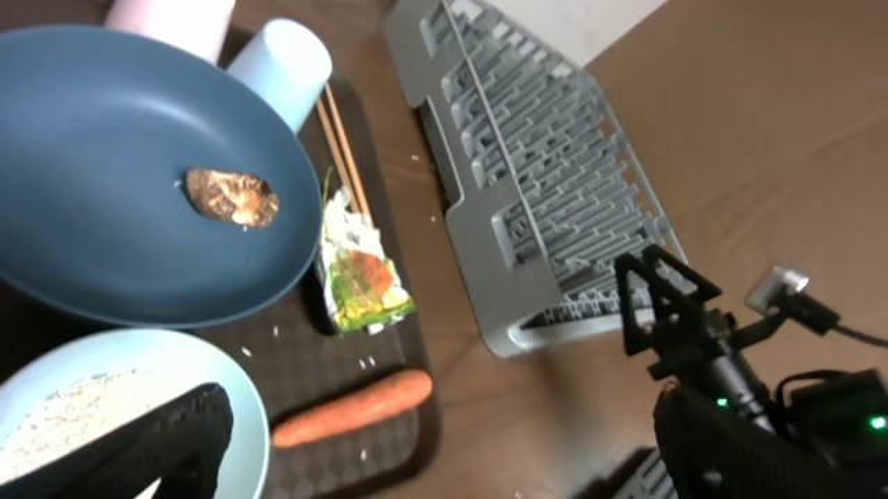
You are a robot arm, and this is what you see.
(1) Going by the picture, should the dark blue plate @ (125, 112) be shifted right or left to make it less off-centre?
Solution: right
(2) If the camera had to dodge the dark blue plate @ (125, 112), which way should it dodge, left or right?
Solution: right
